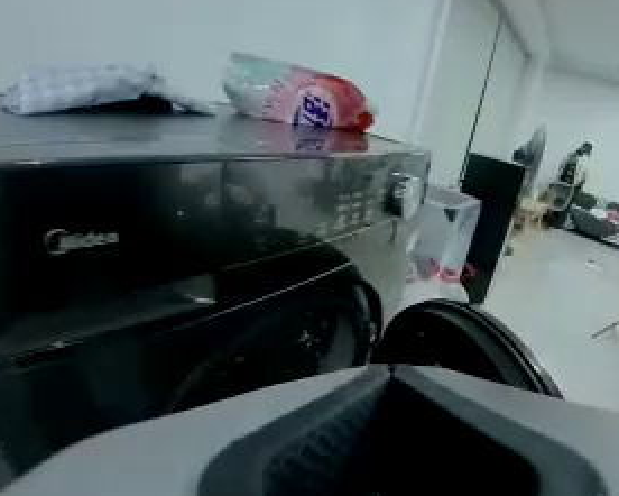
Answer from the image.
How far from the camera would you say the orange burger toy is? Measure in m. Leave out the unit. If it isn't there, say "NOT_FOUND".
NOT_FOUND
From the camera, how far is the pink packet? Measure in m. Leave out the unit. If it isn't there, say "NOT_FOUND".
0.52
